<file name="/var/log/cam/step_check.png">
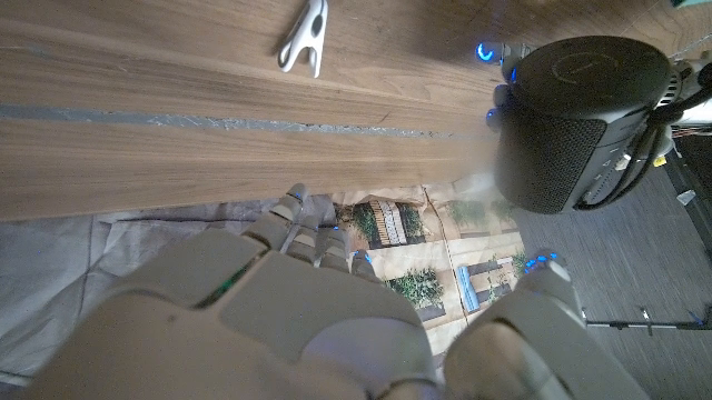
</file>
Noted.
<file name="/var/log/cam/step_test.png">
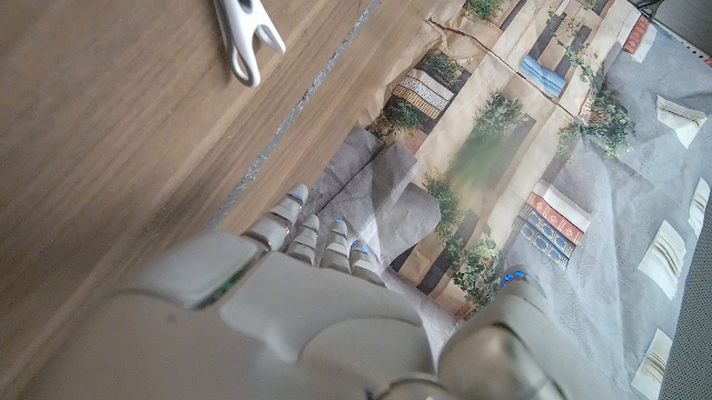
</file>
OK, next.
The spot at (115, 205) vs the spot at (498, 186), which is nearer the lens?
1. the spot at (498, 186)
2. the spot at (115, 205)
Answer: 2
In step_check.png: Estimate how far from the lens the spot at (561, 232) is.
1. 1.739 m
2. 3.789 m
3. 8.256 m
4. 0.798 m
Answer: 1
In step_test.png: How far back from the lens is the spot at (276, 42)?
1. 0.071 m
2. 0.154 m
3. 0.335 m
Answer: 2
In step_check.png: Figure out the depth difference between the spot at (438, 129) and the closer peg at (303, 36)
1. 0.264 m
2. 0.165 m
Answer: 1
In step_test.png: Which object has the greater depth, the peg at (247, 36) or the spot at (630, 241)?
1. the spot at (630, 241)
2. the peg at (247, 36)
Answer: 1
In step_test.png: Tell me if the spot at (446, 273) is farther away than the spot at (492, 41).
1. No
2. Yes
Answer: 1
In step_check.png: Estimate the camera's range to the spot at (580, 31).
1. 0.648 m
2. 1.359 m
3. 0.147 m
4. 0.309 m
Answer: 4
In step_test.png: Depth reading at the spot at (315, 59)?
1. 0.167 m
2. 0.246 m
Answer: 2
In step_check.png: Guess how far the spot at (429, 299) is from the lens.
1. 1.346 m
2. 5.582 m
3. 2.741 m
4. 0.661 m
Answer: 4
